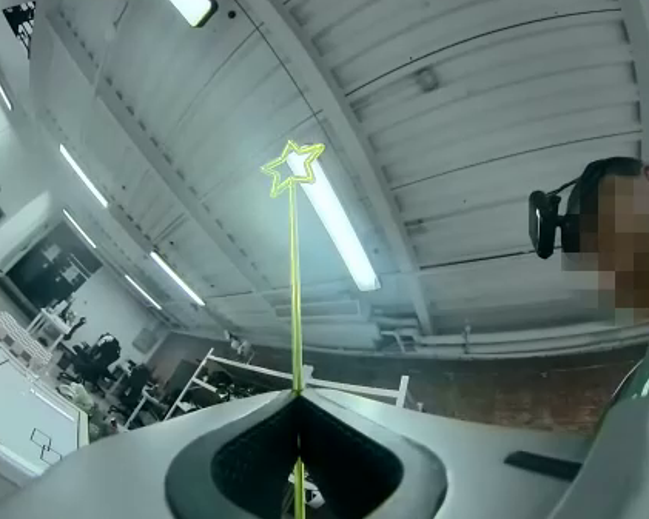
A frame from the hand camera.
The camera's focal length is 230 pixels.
depth check: the spot at pixel 90,379 beyond the spot at pixel 153,276?

Nope.

Using depth, how far is the spot at pixel 153,276 from the spot at pixel 90,379?

roughly 2.83 meters

How far does the camera sit from the spot at pixel 148,347?

Estimated at 5.28 meters.

what depth is the spot at pixel 364,274 at

Roughly 1.87 meters.

